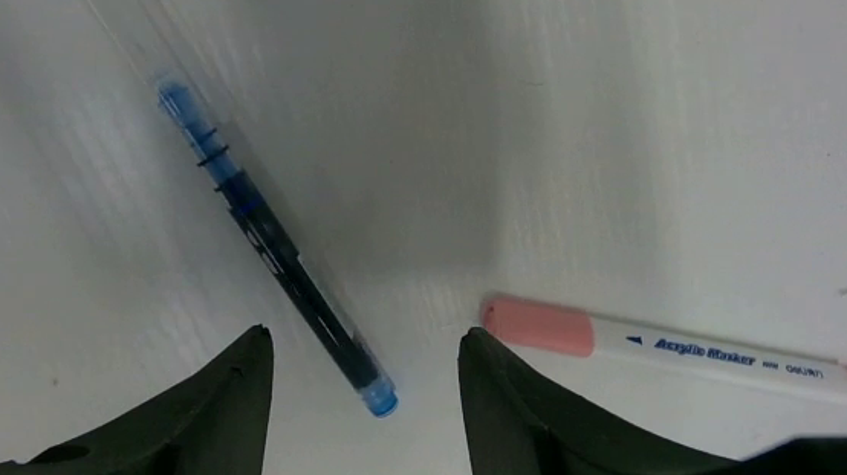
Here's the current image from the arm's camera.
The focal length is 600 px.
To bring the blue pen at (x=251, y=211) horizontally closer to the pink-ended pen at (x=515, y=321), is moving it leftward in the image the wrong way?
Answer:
yes
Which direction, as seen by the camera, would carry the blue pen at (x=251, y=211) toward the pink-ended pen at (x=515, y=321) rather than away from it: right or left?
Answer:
right
